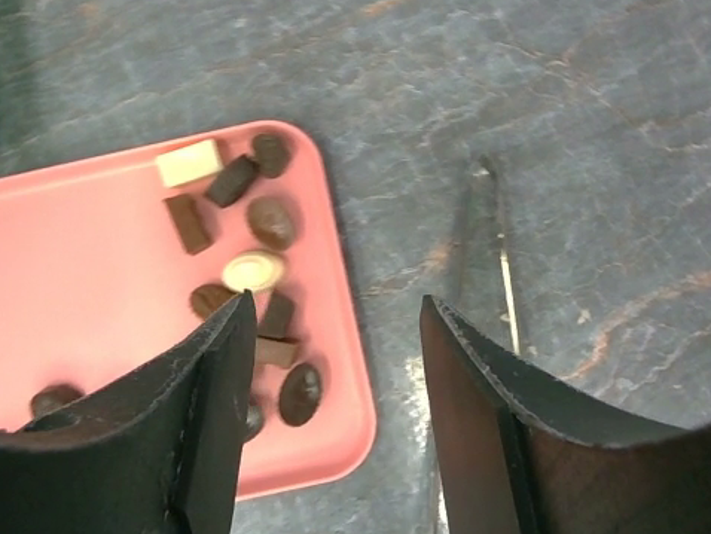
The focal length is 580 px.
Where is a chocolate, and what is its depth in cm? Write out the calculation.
Pixel: (185, 213)
Edge pixels: (176, 196), (201, 250)
Span in pixels = √((201 − 176)² + (250 − 196)²) = 60 px
Physical span ≈ 3.6 cm
Depth = focal length × physical span ÷ span in pixels = 580 × 3.6 ÷ 60 = 34.8 cm
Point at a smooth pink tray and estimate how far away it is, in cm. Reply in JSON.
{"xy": [18, 283], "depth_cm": 36.4}
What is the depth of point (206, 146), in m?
0.35
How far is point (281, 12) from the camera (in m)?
0.39
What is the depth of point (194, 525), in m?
0.09
